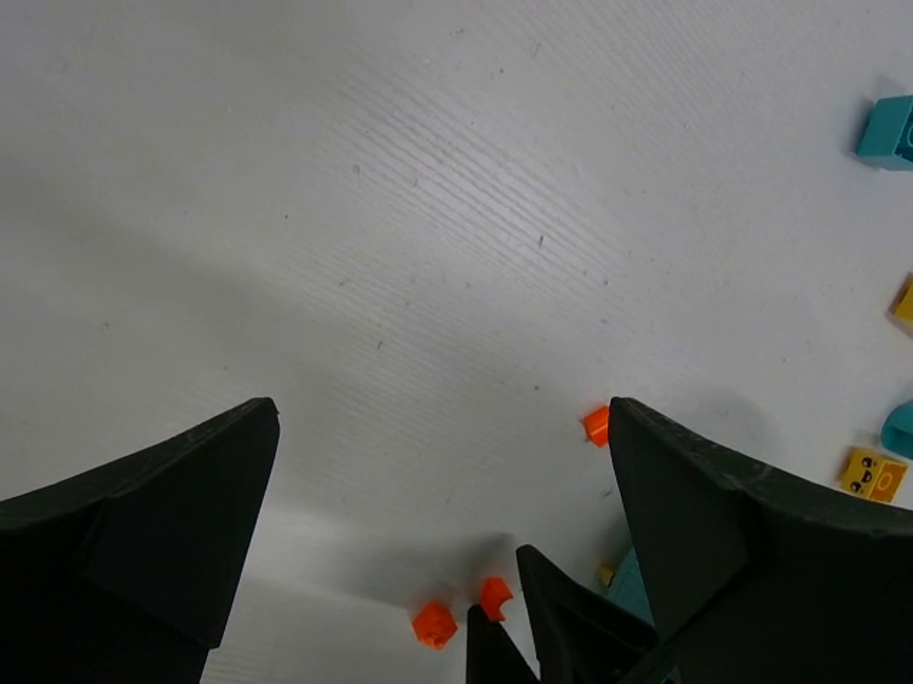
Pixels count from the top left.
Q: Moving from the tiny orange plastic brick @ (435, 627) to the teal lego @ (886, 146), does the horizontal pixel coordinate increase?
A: Yes.
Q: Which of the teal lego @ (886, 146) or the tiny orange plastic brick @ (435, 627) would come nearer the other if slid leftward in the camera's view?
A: The teal lego.
